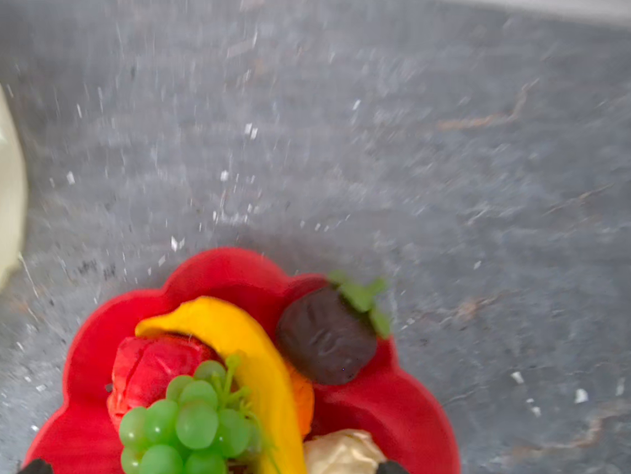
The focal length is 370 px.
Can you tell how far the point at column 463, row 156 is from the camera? Looks like 40.6 centimeters.
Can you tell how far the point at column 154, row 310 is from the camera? Looks like 23.0 centimeters.
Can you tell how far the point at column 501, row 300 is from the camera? Looks like 35.6 centimeters.
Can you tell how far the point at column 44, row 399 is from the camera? Looks like 22.4 centimeters.
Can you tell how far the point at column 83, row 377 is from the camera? Looks like 20.1 centimeters.
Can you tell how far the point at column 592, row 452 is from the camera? Looks like 32.5 centimeters.
